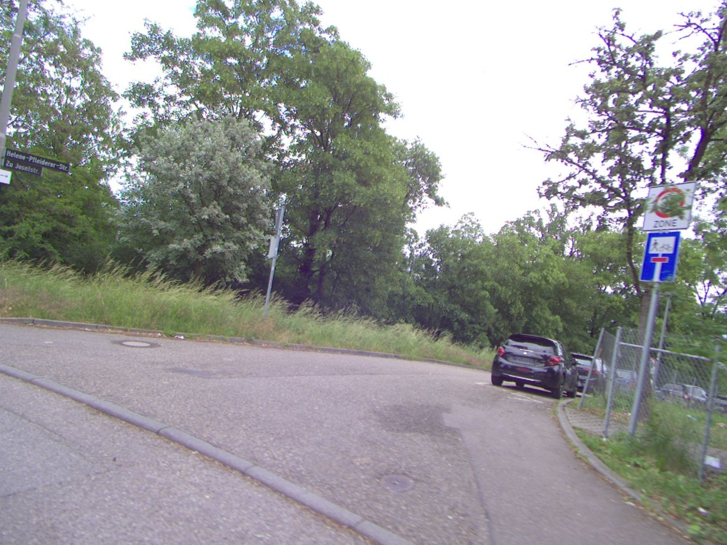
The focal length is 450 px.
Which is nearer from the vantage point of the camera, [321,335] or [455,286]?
[321,335]

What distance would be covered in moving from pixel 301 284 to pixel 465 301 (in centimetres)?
1503

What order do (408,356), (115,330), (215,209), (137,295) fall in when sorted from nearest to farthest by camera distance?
1. (115,330)
2. (137,295)
3. (215,209)
4. (408,356)

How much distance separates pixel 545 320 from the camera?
1497 inches

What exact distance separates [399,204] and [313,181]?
376 cm

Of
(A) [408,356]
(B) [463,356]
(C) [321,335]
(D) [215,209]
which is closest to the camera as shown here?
(C) [321,335]

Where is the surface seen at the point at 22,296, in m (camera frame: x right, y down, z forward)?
(-6.60, 0.44, 8.64)

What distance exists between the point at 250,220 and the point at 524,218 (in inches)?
2292

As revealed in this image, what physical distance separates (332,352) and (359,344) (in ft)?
4.12

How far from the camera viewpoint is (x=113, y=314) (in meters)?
9.13

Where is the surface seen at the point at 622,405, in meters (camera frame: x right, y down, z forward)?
(5.91, 2.93, 10.18)

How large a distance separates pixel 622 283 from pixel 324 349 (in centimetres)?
4303

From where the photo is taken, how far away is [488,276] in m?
35.1

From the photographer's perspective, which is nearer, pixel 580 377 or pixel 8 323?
pixel 8 323

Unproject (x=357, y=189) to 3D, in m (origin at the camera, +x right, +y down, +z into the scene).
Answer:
(-0.25, -3.19, 18.02)

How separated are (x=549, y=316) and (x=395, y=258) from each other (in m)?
21.7

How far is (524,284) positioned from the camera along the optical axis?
3723cm

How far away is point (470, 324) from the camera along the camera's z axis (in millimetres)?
33297

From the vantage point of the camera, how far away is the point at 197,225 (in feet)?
51.0

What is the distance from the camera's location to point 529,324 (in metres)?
38.9

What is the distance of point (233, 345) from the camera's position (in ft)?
32.5

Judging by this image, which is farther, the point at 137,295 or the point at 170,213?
the point at 170,213

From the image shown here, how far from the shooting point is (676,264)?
553 cm
